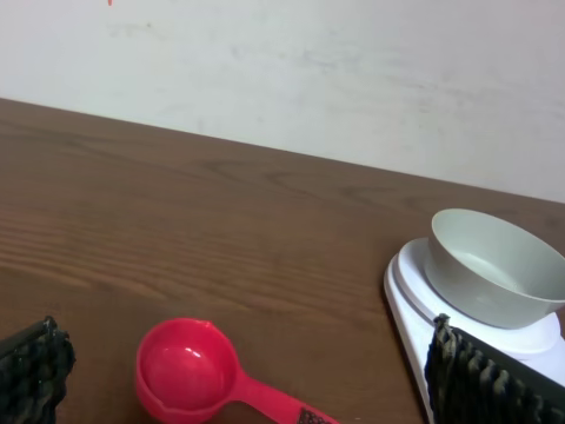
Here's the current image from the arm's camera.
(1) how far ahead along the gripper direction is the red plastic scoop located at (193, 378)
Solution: 11.1 centimeters
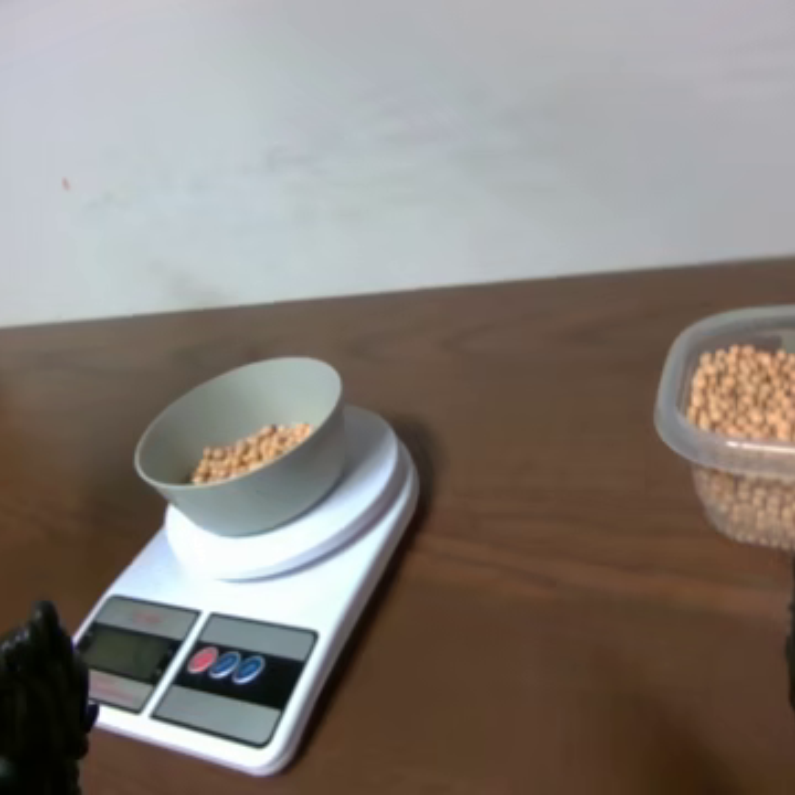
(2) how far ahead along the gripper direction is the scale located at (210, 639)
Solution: 19.8 centimeters
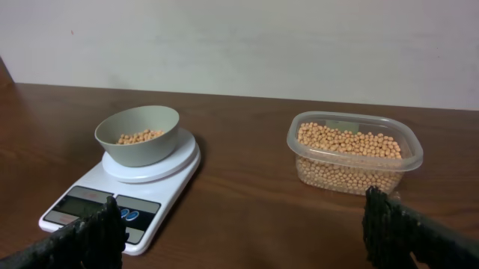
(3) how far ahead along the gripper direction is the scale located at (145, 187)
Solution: 19.5 centimeters
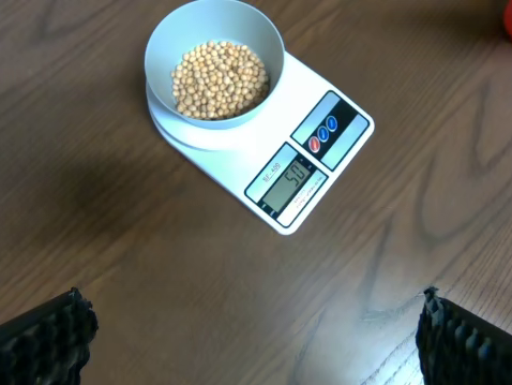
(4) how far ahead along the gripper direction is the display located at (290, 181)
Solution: 24.0 centimeters
